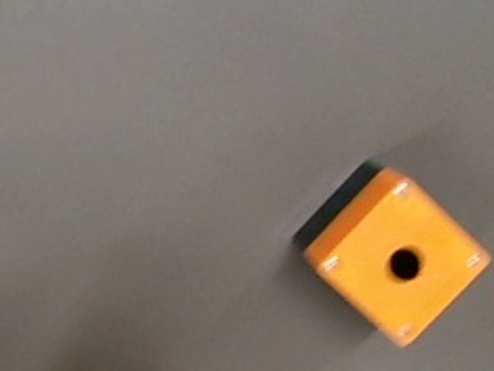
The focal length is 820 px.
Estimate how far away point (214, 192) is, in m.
0.525
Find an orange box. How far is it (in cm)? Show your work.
Location: (378, 241)
Edge pixels: (332, 195), (446, 304)
Size in the image = sqrt((446 - 332)^2 + (304 - 195)^2) = 158 px
Actual size ≈ 9.9 cm
Depth = focal length * actual size / size in the image = 820 * 9.9 / 158 = 51.4 cm
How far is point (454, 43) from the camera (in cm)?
51.7
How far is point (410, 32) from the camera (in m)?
0.513
